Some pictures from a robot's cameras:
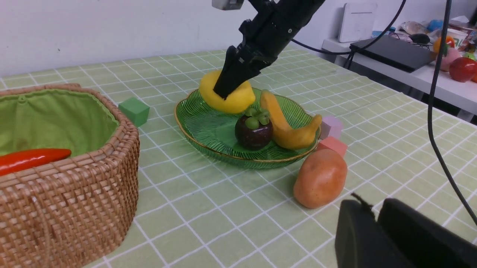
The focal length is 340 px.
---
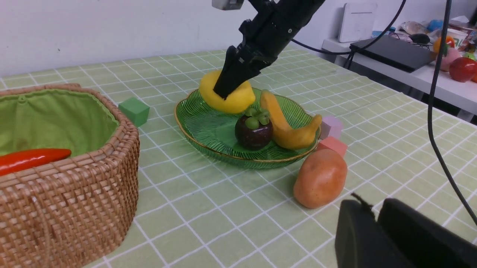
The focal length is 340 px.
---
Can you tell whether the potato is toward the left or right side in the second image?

right

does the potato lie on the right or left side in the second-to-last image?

right

